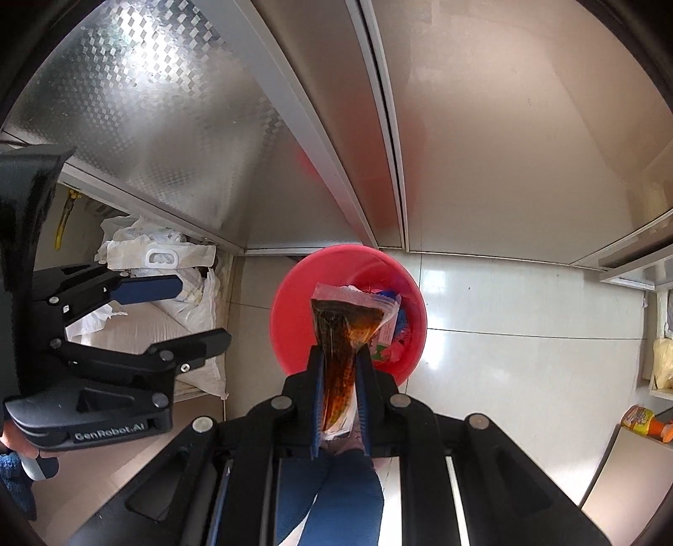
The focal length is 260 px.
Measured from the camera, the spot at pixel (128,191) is 20.7 cm away.
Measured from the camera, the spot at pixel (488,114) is 10.5 cm away.
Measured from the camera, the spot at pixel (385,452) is 6.1 cm away.
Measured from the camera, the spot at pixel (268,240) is 42.4 cm away.
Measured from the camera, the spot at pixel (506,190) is 18.1 cm away.
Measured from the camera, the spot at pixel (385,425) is 6.7 cm away.
